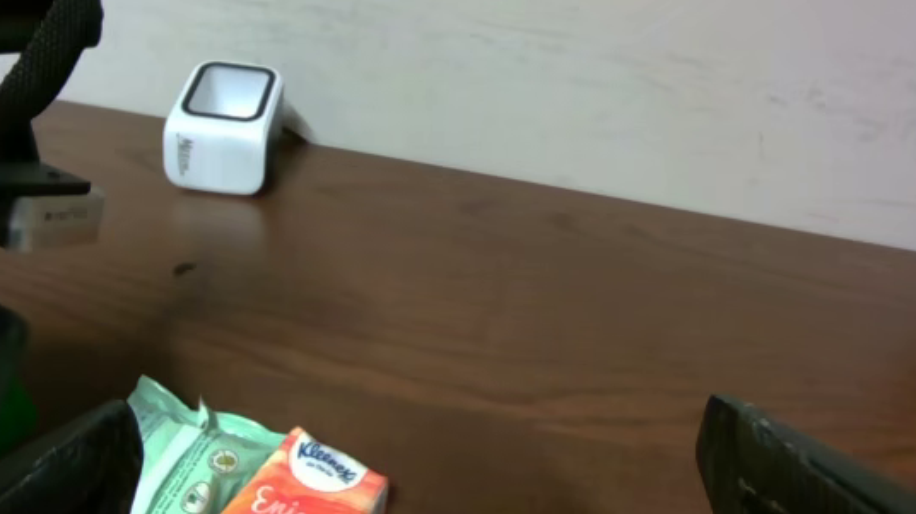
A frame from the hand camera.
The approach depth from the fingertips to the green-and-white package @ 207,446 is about 109 mm.
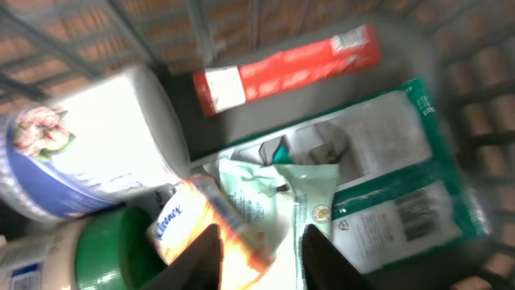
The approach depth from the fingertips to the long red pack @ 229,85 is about 134 mm.
